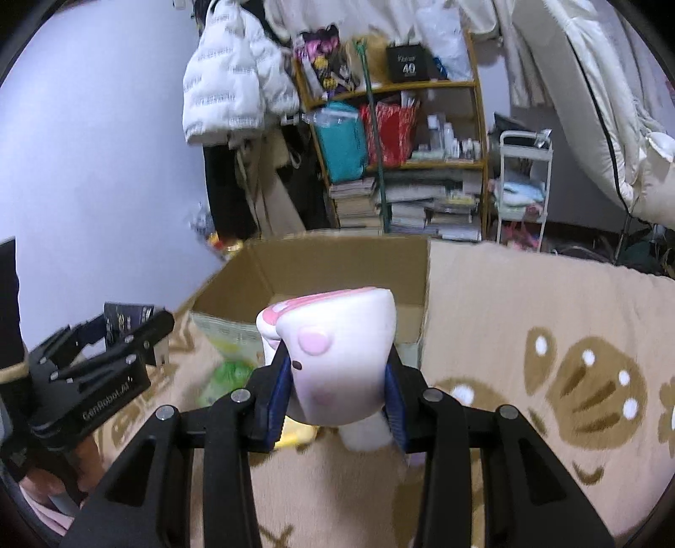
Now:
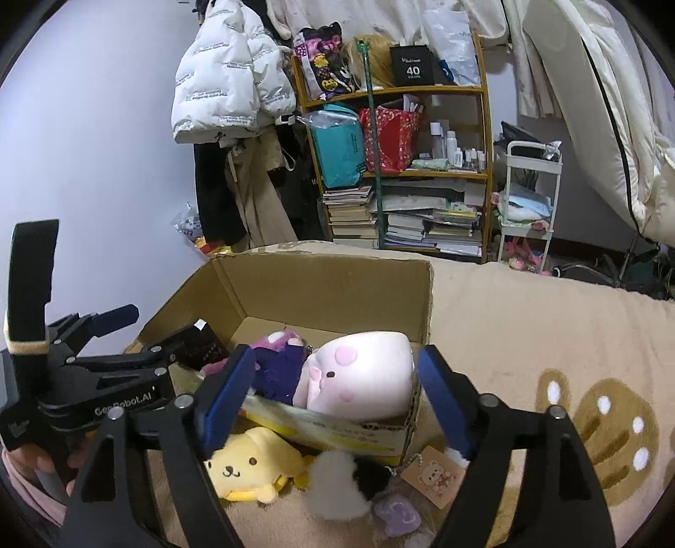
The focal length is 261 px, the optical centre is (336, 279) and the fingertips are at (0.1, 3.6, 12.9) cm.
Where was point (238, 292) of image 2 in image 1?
[267, 273]
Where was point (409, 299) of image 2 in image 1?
[412, 270]
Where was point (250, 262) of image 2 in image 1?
[277, 247]
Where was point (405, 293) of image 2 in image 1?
[409, 265]
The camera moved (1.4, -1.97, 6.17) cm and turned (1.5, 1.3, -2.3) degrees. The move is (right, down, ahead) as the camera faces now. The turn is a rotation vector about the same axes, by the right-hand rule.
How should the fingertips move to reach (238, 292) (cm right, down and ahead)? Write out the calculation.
Same point in image 1: (267, 273)
Lens distortion: too large to triangulate
Depth ≈ 32.0 cm
Right of the camera ≈ -12.6 cm
Down from the camera ≈ 1.6 cm
From the fingertips = (right, down, depth) − fingertips = (-12.6, 1.6, 32.0) − (0.1, 3.6, 12.9) = (-12.7, -2.0, 19.1) cm
Would the fingertips close on that exact spot? no
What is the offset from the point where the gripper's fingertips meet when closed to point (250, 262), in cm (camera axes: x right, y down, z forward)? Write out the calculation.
Same point in image 1: (277, 247)
Lens distortion: too large to triangulate
Depth ≈ 27.8 cm
Right of the camera ≈ -9.6 cm
Down from the camera ≈ -1.9 cm
From the fingertips = (right, down, depth) − fingertips = (-9.6, -1.9, 27.8) − (0.1, 3.6, 12.9) = (-9.7, -5.5, 14.9) cm
Would the fingertips close on that exact spot? no
